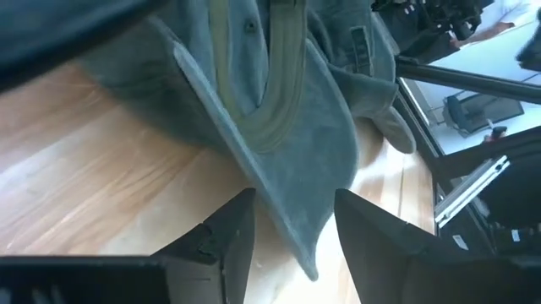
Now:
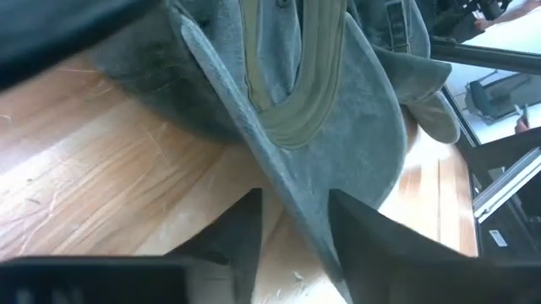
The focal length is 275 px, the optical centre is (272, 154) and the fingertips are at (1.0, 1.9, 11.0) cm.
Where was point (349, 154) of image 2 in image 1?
[310, 161]
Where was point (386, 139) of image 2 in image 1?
[342, 148]
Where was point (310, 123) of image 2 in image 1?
[276, 133]
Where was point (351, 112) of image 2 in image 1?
[311, 124]
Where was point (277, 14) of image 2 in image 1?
[246, 38]
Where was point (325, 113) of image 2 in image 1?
[288, 124]
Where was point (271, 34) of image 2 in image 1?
[240, 54]
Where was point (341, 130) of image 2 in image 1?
[302, 139]
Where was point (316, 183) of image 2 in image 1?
[282, 184]
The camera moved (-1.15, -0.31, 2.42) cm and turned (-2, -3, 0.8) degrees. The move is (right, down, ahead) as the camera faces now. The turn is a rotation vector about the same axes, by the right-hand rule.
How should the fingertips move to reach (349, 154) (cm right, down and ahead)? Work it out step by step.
In image 1: (310, 161)
Lens distortion: small
Corrected for the turn = (310, 161) rotated by (2, 3, -0.8) degrees = (325, 151)
Parallax in x = 325 − 349 = -24 px
Pixels from centre = 325 − 272 = 53 px
Depth = (focal length × move right − pixels from centre × move ahead) / parallax = (275 × (-1.15) − 53 × 2.42) / (-24) = (-316.25 − 128.26) / (-24) = -444.51 / (-24) = 18.5 cm
Right of the camera = (x − centre x) × depth / focal length = (349 − 272) × 18.5 / 275 = 5.2 cm
Down from the camera = (y − centre y) × depth / focal length = (154 − 154) × 18.5 / 275 = 0.0 cm
Offset = (right, down, depth) − fingertips = (5.2, 0.0, 18.5) − (1.0, 1.9, 11.0) = (4.2, -1.9, 7.5) cm
Is that point where the fingertips would close? no
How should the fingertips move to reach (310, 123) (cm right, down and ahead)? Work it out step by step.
In image 1: (276, 133)
Lens distortion: small
Corrected for the turn = (276, 133) rotated by (2, 3, -0.8) degrees = (290, 123)
Parallax in x = 290 − 310 = -20 px
Pixels from centre = 290 − 272 = 18 px
Depth = (focal length × move right − pixels from centre × move ahead) / parallax = (275 × (-1.15) − 18 × 2.42) / (-20) = (-316.25 − 43.56) / (-20) = -359.81 / (-20) = 18.0 cm
Right of the camera = (x − centre x) × depth / focal length = (310 − 272) × 18.0 / 275 = 2.5 cm
Down from the camera = (y − centre y) × depth / focal length = (123 − 154) × 18.0 / 275 = -2.0 cm
Offset = (right, down, depth) − fingertips = (2.5, -2.0, 18.0) − (1.0, 1.9, 11.0) = (1.5, -3.9, 7.0) cm
Is that point where the fingertips would close? no
